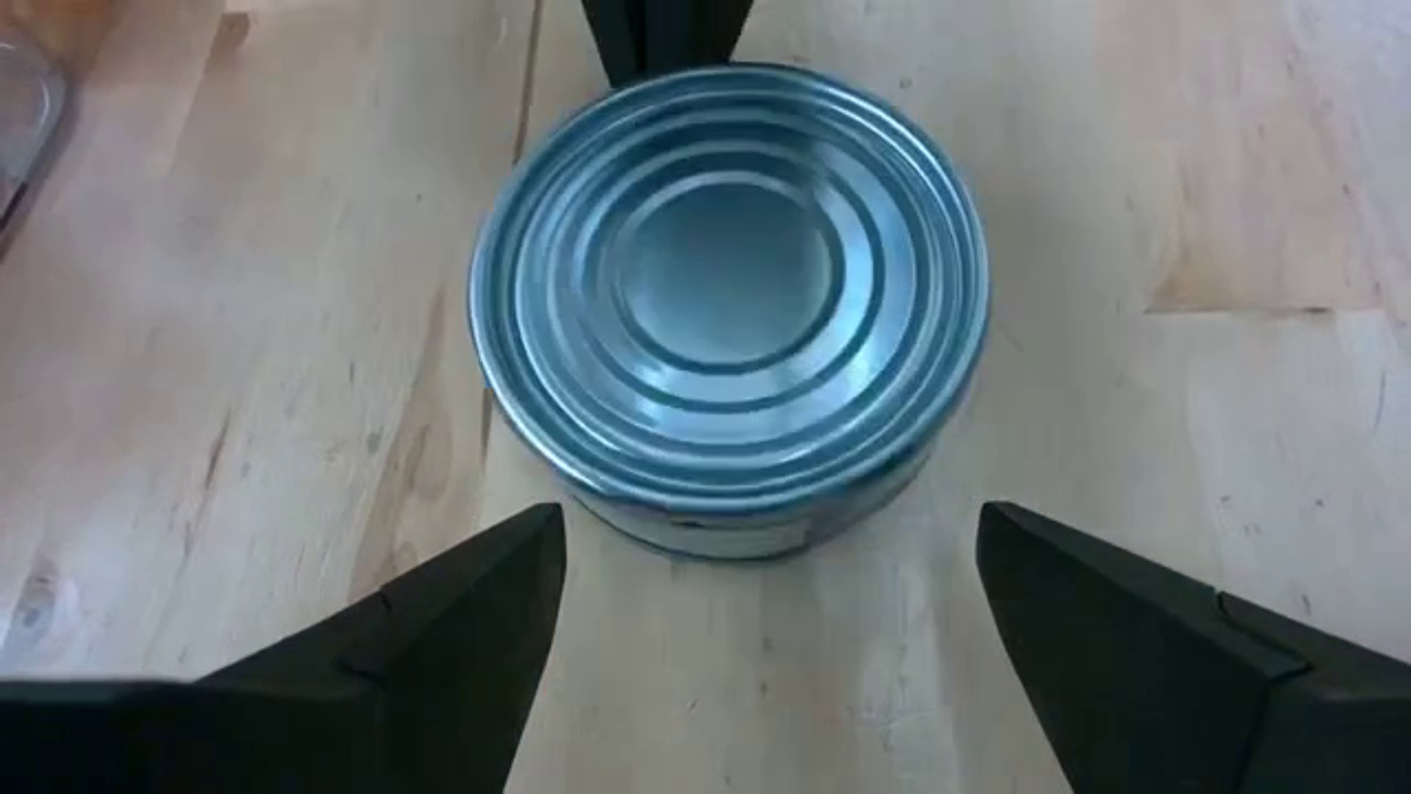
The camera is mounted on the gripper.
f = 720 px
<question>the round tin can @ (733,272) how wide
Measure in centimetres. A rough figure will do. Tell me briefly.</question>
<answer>Looks like 7 cm.</answer>
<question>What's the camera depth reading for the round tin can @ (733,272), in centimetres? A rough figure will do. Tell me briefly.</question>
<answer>I'd estimate 11 cm.</answer>
